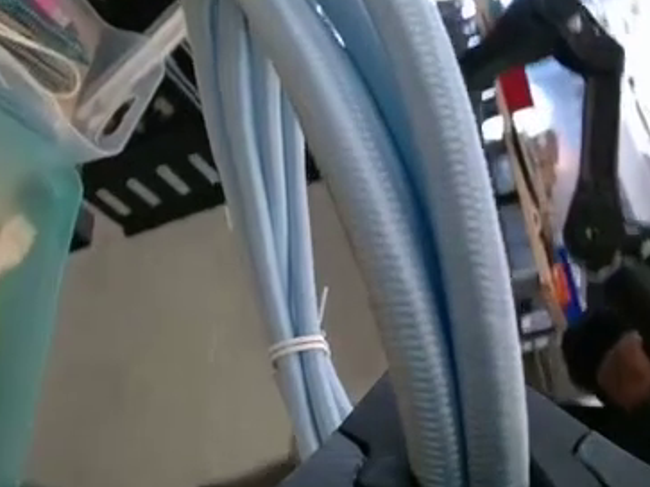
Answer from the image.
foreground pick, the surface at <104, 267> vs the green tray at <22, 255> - the green tray at <22, 255>
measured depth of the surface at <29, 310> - 330 mm
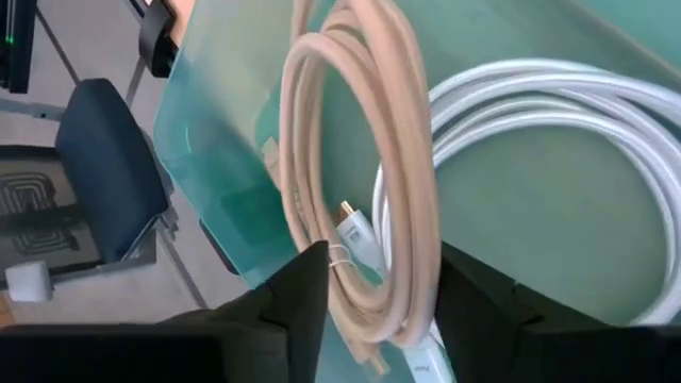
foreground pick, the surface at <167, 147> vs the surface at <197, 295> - the surface at <167, 147>
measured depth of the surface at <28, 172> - 1181 mm
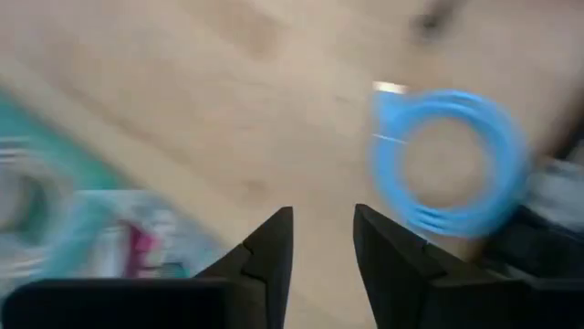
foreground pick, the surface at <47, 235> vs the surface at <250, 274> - the surface at <250, 274>
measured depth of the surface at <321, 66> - 309 mm
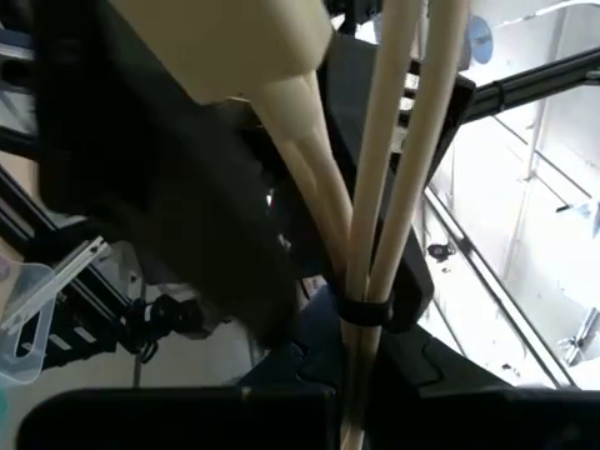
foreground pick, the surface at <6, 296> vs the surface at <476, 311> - the surface at <6, 296>
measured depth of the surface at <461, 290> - 4975 mm
